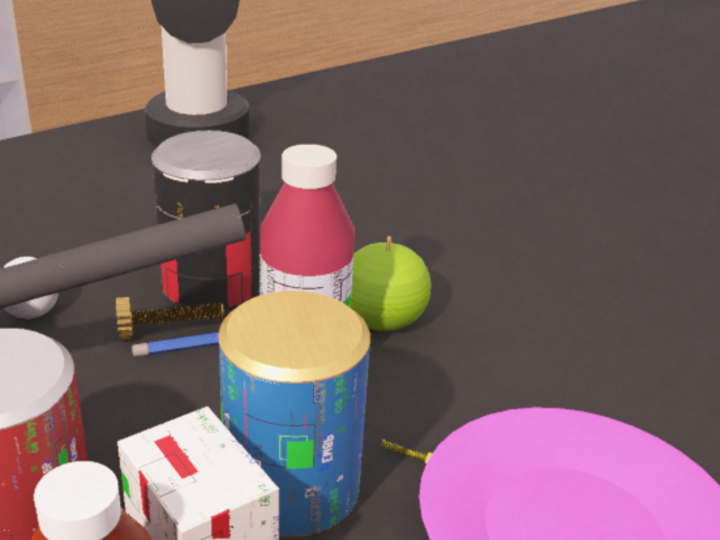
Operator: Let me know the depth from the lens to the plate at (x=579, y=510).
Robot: about 19.6 inches
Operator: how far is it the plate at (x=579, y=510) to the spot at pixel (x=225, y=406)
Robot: about 7.9 inches
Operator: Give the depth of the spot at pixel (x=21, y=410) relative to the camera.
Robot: about 15.0 inches
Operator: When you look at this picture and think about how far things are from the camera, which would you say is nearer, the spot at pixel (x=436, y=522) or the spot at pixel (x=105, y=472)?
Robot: the spot at pixel (x=105, y=472)
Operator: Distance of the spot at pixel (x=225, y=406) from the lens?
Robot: about 17.7 inches
